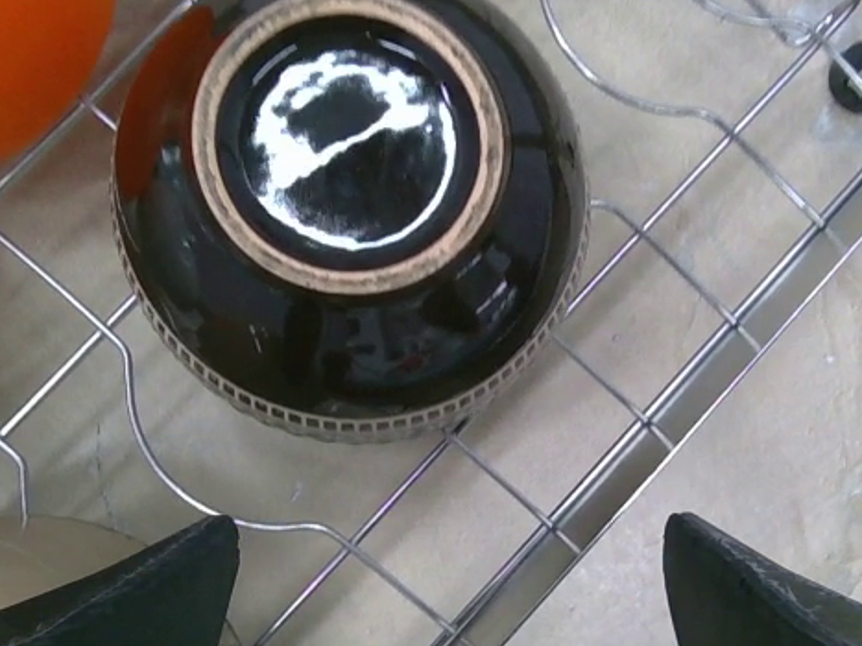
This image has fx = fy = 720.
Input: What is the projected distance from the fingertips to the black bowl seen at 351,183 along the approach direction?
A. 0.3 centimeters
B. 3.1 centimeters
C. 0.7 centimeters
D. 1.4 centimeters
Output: B.
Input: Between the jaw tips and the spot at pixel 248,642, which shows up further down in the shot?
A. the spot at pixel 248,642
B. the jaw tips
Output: A.
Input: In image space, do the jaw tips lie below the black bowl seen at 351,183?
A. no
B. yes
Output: B.
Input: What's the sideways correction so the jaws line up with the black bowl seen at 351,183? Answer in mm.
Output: Left: 15 millimeters.
